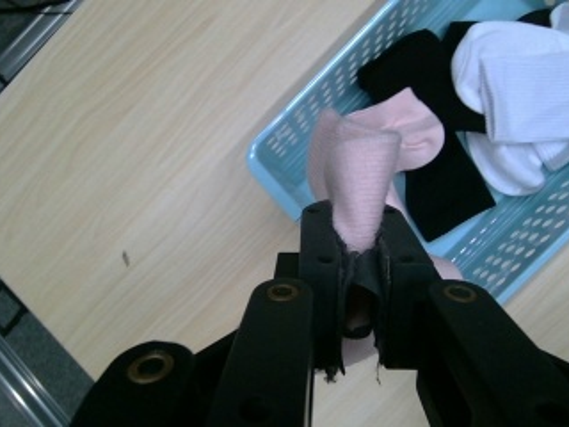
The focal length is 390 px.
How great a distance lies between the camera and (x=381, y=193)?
0.315 ft

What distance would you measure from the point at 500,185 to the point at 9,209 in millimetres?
484

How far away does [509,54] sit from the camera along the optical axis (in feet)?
1.005

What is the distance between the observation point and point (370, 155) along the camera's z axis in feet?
0.304

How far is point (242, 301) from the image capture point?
378 mm

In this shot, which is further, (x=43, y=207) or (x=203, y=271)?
(x=43, y=207)

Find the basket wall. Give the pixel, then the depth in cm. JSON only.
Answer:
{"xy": [552, 221], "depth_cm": 28.0}

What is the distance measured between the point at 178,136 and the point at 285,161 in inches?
4.38

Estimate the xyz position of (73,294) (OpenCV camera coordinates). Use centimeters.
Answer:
(-21.2, 8.2, 40.7)

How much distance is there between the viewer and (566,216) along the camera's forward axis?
0.268 meters

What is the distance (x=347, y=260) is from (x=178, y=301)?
1.068 feet

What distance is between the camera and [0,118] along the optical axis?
42.4cm

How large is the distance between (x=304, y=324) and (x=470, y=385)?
0.087 ft

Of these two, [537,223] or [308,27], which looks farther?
[308,27]

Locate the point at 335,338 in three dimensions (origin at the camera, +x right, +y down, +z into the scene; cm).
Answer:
(1.1, 2.7, 8.1)

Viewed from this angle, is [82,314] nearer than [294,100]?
No

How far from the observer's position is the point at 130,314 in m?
0.396

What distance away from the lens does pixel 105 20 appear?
0.407 meters
